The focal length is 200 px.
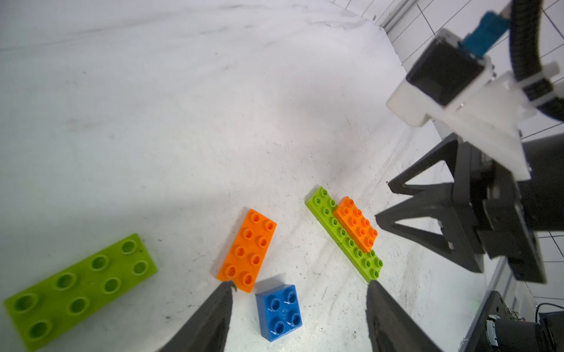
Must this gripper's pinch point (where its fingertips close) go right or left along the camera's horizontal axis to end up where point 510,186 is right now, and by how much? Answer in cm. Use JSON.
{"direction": "right", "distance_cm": 12.3}

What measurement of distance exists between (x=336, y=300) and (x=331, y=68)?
0.358m

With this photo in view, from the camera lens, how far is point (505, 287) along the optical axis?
41.9cm

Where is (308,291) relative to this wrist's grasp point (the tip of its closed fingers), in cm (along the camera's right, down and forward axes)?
(2.1, 6.0, 10.8)

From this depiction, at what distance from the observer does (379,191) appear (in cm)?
31.9

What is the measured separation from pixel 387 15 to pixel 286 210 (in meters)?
0.695

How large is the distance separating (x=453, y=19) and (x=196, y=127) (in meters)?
0.706

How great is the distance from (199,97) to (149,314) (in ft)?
0.619

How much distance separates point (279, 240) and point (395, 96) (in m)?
0.157

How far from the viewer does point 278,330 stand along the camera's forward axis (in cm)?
16.0

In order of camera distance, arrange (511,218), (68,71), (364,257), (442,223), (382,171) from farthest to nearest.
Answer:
(382,171), (364,257), (68,71), (442,223), (511,218)

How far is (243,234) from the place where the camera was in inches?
6.94

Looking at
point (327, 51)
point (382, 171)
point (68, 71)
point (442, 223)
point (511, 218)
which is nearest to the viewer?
point (511, 218)

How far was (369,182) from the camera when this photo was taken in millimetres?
315

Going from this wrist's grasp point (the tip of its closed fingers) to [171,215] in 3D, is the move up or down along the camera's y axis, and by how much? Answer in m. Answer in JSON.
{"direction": "up", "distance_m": 0.020}

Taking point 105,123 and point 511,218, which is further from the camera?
point 105,123

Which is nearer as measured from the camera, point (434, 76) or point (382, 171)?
point (434, 76)

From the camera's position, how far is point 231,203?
19.4 centimetres

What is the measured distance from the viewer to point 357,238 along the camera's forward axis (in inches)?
9.25

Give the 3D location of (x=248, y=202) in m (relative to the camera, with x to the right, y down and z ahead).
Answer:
(-0.041, 0.026, 0.203)

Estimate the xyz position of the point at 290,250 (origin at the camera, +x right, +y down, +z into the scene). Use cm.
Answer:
(0.2, 7.3, 20.8)

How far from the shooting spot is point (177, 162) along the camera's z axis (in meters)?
0.182

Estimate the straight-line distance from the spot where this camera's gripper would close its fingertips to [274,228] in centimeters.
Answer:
10.2

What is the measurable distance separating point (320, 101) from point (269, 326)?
0.939 ft

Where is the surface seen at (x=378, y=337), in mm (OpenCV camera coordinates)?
(36, 61, 80)

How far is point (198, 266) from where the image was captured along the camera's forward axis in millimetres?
163

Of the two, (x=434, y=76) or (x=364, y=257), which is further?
(x=364, y=257)
